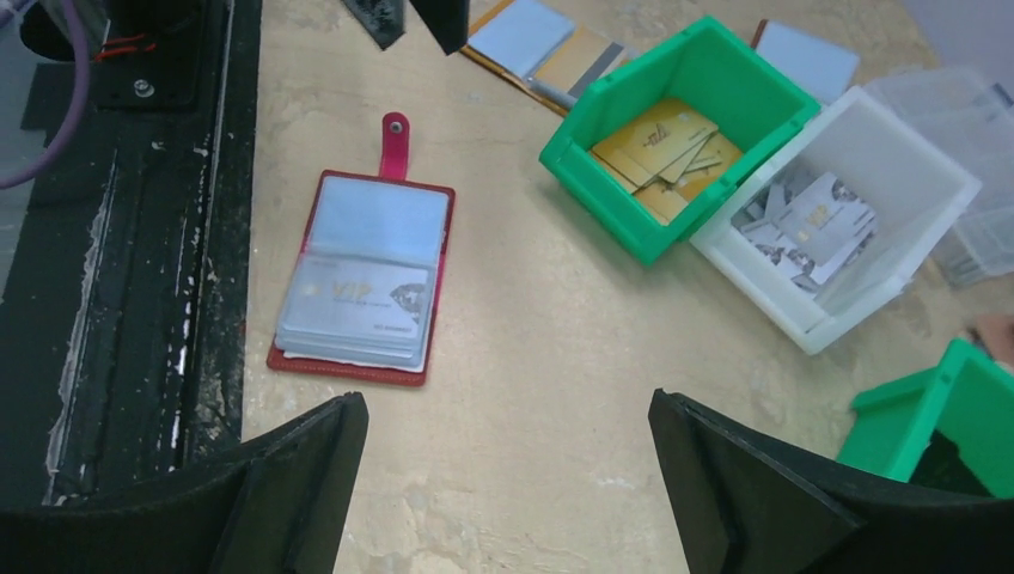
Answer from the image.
Looking at this photo, what's the depth of the white bin @ (x=856, y=144) in millimetres? -> approximately 419 mm
Determine the physical width of the white bin @ (x=856, y=144). Give it in millimetres. -> approximately 121 mm
